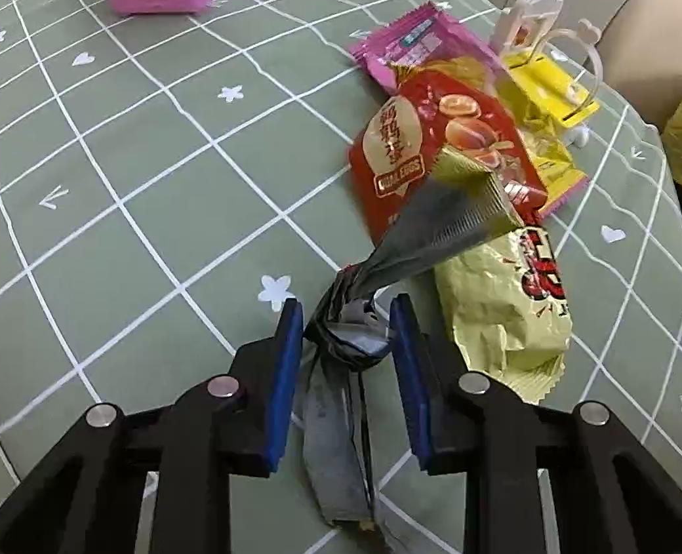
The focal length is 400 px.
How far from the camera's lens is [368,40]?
0.195 m

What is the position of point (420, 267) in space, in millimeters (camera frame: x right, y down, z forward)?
(23, -3, 116)

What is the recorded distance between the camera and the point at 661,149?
0.233 m

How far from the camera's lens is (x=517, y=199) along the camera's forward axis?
128mm

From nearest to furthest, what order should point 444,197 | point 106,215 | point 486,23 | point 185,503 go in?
point 185,503 < point 444,197 < point 106,215 < point 486,23

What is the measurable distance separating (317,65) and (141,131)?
0.101 metres

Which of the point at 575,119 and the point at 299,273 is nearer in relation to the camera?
the point at 299,273

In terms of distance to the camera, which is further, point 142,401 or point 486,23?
point 486,23

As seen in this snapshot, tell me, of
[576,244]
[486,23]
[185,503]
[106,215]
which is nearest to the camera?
[185,503]

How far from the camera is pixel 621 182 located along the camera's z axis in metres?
0.204

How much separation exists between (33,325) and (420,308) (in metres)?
0.147

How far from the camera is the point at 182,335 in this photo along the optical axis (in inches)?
5.12

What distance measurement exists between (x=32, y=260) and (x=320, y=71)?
6.73 inches

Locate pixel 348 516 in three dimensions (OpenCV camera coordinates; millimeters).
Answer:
(2, 76, 111)

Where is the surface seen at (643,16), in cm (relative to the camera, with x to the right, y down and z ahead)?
(29.1, -23.0, 23.8)

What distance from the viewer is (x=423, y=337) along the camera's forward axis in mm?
100

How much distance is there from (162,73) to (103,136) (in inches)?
1.98

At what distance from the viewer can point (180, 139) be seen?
162mm

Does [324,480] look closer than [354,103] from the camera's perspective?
Yes

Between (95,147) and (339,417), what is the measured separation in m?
0.154

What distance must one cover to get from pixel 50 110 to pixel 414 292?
20.1 cm

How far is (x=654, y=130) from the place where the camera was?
0.243m

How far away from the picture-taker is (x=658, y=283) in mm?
175
